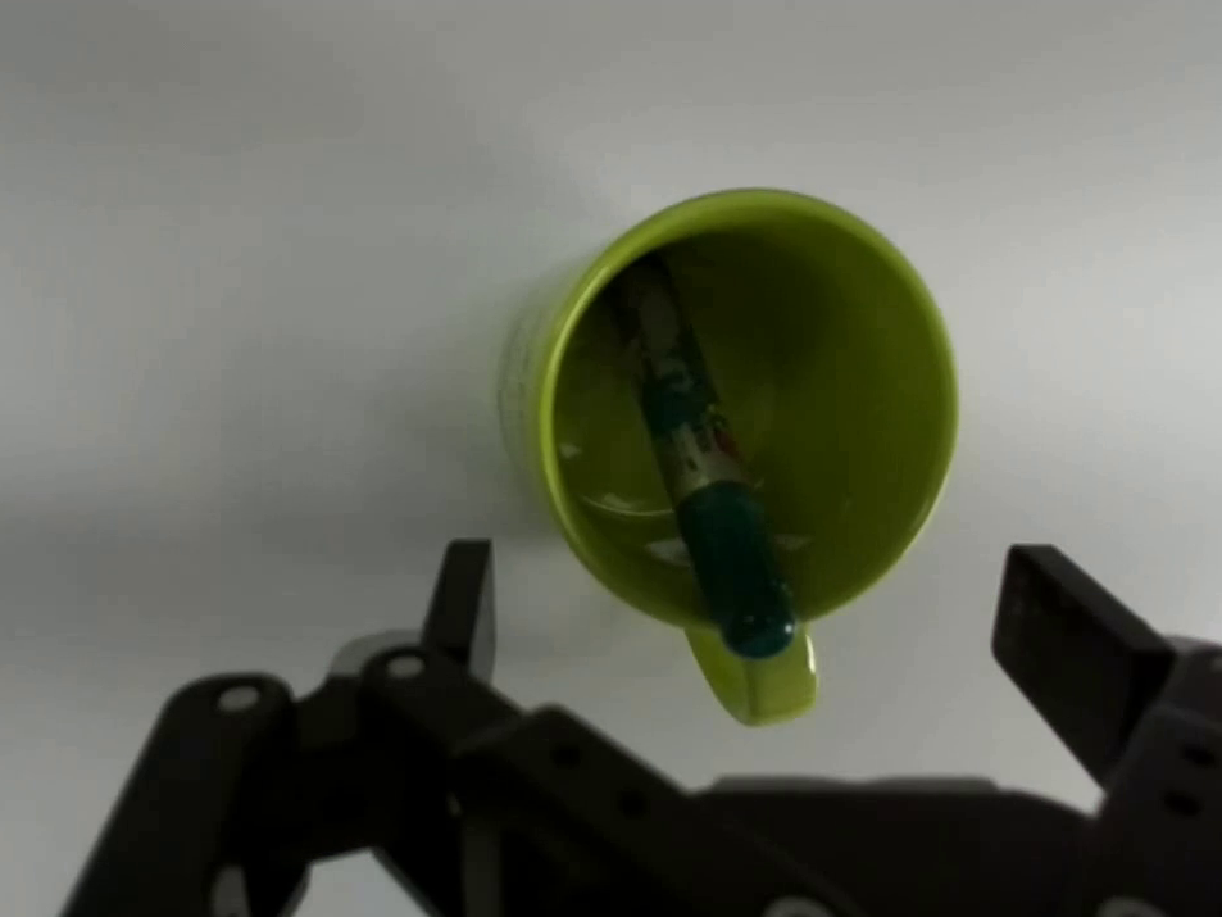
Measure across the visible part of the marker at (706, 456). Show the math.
True span ≈ 1.7 cm
Edges: (661, 472), (735, 446)
Span in pixels = √((735 − 661)² + (472 − 446)²) = 78 px
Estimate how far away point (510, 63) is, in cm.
25.4
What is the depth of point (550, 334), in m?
0.18
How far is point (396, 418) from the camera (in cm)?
26.4
